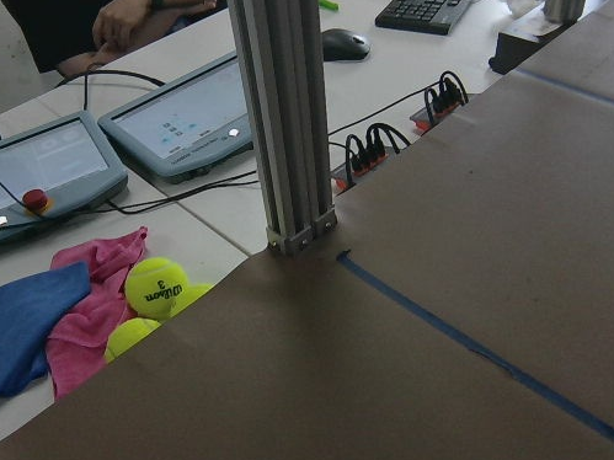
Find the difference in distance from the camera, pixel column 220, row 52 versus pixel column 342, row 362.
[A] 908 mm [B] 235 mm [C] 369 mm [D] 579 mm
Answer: D
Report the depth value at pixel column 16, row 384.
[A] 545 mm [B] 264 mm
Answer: A
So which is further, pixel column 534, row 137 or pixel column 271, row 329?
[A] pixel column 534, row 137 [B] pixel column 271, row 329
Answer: A
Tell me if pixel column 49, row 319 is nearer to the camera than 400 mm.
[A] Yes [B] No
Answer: B
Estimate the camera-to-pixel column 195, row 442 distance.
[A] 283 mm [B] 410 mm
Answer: B
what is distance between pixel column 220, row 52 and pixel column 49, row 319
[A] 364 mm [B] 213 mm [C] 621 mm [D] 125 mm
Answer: C
